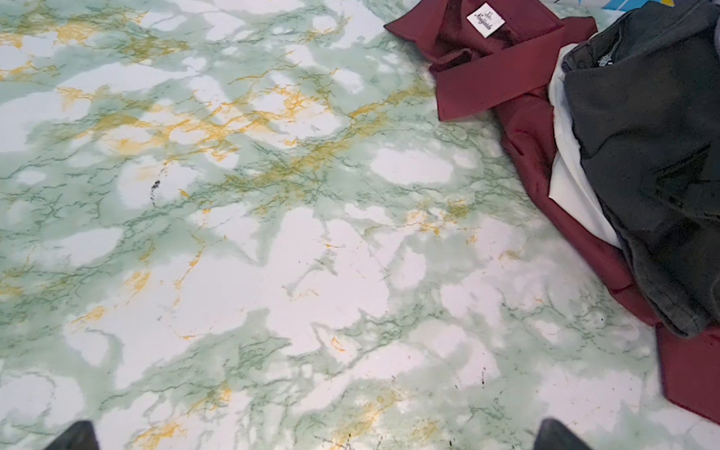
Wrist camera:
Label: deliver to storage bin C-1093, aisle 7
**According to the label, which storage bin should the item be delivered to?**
Storage bin C-1093

**The spot at (x=719, y=255) further away than the spot at (x=13, y=154)?**
yes

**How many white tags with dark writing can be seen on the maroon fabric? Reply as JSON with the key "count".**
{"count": 1}

**Where along the depth axis is the spot at (x=491, y=55), counting from the camera?**
47.2 cm

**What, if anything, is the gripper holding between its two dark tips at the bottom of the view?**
The gripper isn't holding anything.

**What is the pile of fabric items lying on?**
The fabric items are lying on a green and white marble-patterned surface with gold-coloured veins.

